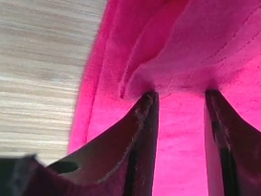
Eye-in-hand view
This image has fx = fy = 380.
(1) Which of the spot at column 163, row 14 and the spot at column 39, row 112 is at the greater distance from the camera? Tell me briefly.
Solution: My answer is the spot at column 39, row 112.
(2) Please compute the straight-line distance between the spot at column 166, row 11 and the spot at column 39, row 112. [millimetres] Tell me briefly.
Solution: Approximately 79 millimeters.
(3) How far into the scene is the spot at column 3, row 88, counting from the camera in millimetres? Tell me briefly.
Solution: Roughly 144 millimeters.
